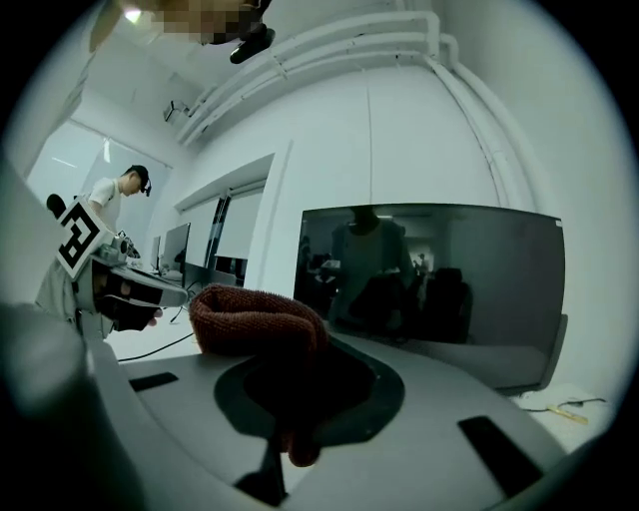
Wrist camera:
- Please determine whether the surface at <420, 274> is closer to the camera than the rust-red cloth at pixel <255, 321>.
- no
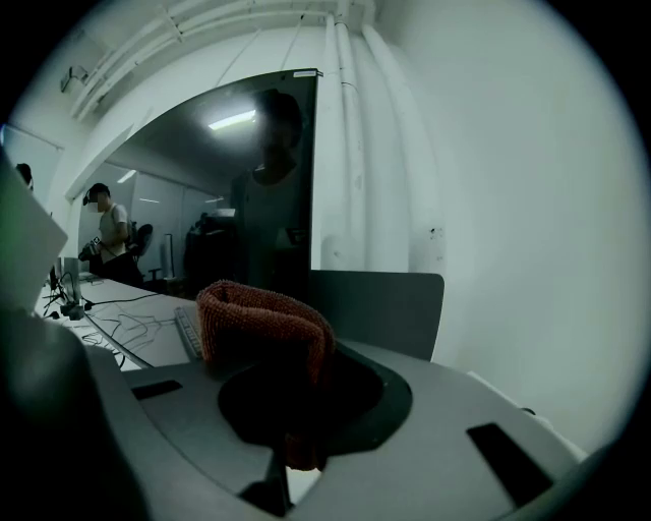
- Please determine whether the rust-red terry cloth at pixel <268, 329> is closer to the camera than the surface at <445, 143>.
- yes
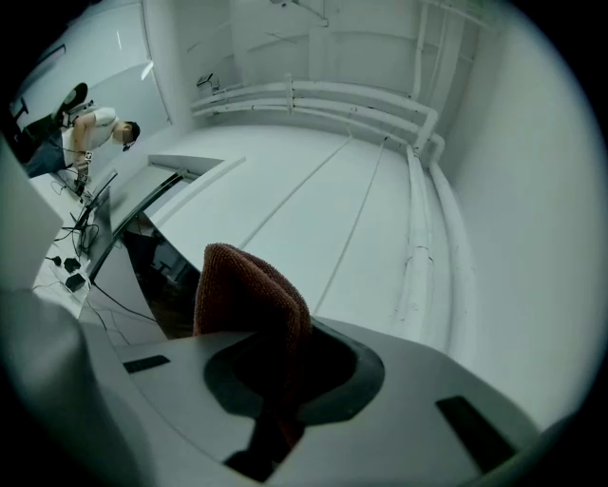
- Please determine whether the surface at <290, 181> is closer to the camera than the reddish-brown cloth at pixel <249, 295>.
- no
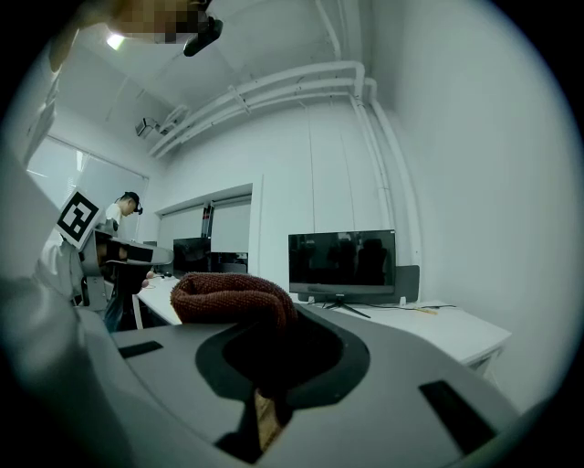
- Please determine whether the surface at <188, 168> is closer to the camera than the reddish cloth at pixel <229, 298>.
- no
